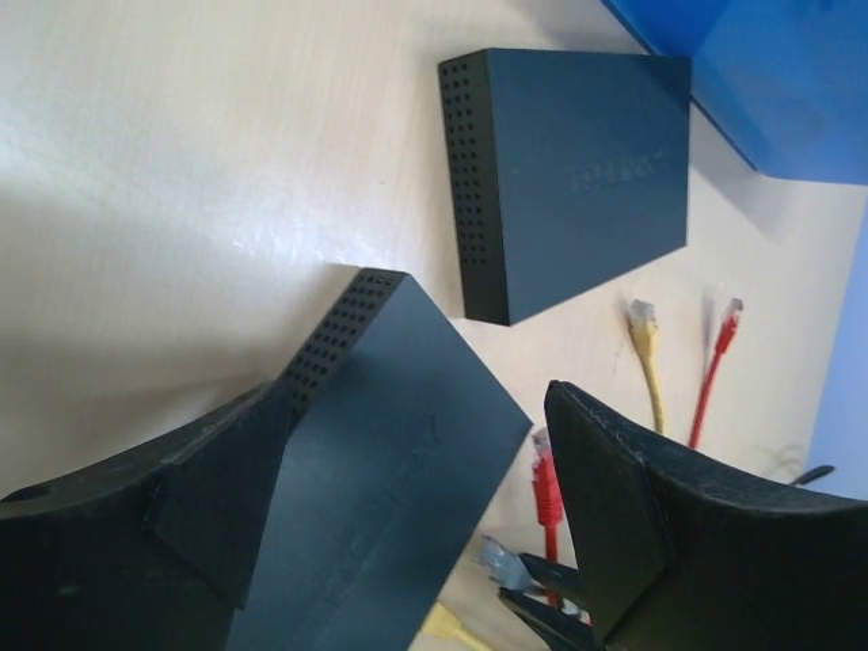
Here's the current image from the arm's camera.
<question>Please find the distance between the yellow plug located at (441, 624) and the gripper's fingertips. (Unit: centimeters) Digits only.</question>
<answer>13.9</answer>
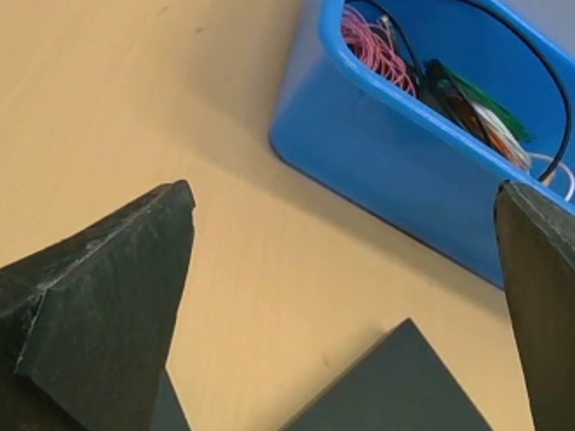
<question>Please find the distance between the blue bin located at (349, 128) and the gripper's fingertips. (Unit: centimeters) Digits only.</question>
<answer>34.7</answer>
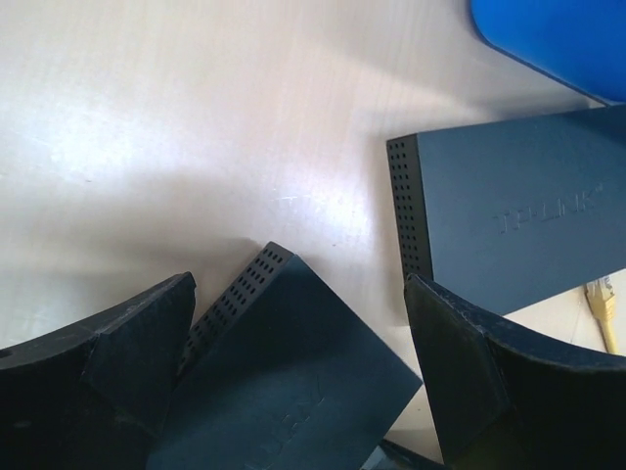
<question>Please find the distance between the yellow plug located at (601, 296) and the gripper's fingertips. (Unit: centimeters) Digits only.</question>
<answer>23.3</answer>
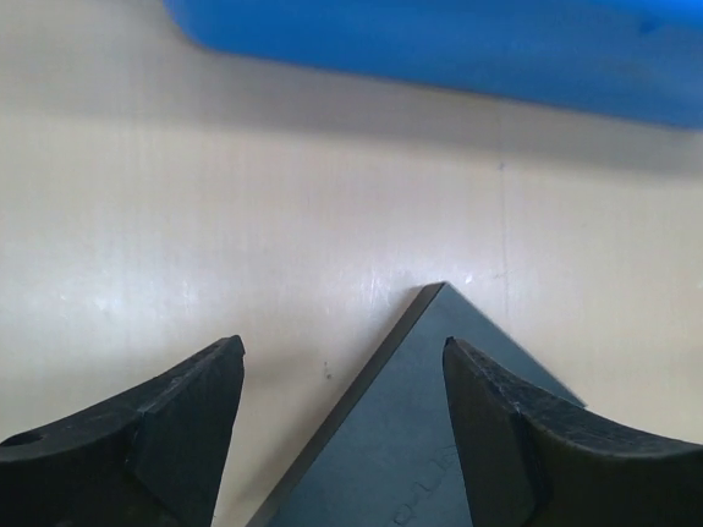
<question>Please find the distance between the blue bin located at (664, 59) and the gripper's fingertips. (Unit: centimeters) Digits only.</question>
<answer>17.4</answer>
